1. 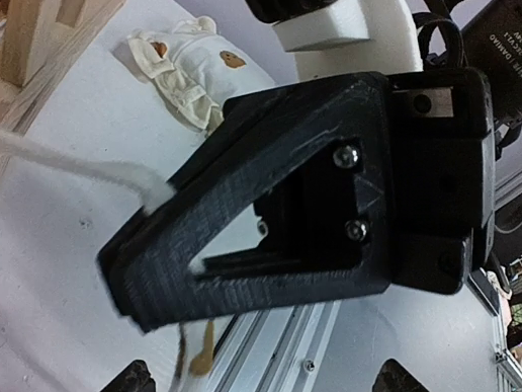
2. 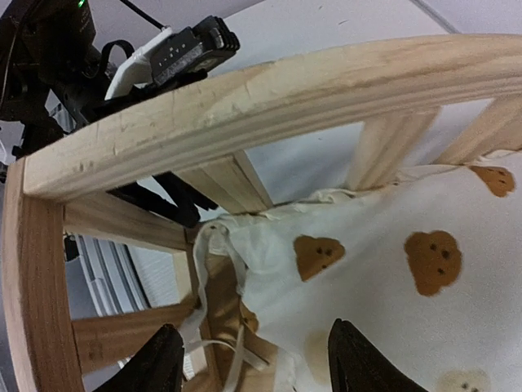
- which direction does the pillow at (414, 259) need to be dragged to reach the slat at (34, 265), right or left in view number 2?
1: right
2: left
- 2
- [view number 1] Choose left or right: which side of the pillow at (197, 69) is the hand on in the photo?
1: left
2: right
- 2
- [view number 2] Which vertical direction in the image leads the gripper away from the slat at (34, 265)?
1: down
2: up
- 1
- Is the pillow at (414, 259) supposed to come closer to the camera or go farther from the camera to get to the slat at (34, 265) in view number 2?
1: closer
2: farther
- 1
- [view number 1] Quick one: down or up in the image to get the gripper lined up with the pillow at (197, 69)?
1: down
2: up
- 2
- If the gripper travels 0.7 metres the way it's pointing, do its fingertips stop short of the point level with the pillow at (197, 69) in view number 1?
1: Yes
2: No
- 2
